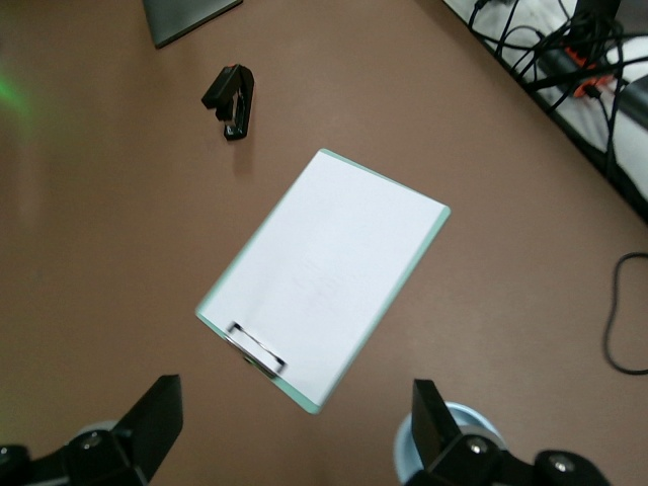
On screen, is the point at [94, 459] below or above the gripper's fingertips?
Below
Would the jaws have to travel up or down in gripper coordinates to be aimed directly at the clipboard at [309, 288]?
Down
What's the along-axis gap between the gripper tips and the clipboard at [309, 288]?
34.9 cm
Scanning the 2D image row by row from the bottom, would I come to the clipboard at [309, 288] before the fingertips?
Nope
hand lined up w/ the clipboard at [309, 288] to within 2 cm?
Nope
